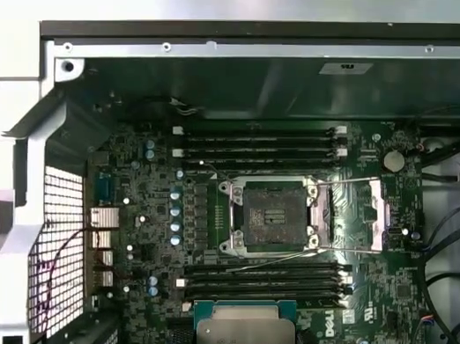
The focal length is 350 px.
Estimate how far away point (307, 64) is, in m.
0.215
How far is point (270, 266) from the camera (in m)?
0.322
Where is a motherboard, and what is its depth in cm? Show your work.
Location: (271, 210)
Endpoints: (90, 248), (416, 253)
Size in the image = sqrt((416 - 90)**2 + (253 - 248)**2) = 326 px
Actual size ~ 29.7 cm
Depth = focal length * actual size / size in the image = 350 * 29.7 / 326 = 31.9 cm
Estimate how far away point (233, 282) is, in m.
0.320
